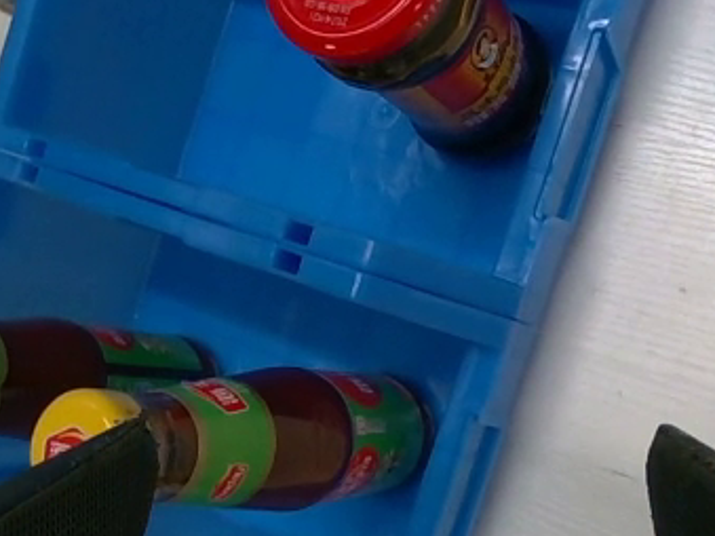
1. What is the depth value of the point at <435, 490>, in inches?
Roughly 12.4in.
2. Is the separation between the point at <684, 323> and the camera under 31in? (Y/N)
Y.
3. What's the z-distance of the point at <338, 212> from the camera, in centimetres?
Roughly 41.4cm.
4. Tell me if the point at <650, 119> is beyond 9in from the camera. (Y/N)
Y.
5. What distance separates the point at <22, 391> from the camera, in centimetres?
Roughly 32.7cm.
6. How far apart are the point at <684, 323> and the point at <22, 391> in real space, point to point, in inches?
Roughly 10.4in.
